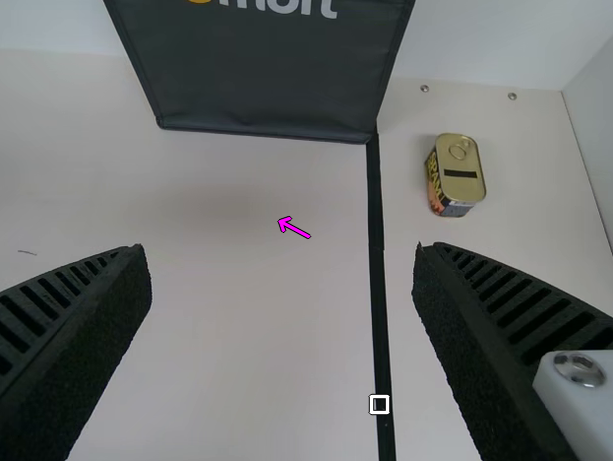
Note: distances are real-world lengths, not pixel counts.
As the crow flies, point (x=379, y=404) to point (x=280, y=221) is 23.3 centimetres.
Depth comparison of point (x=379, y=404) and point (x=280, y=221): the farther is point (x=280, y=221).
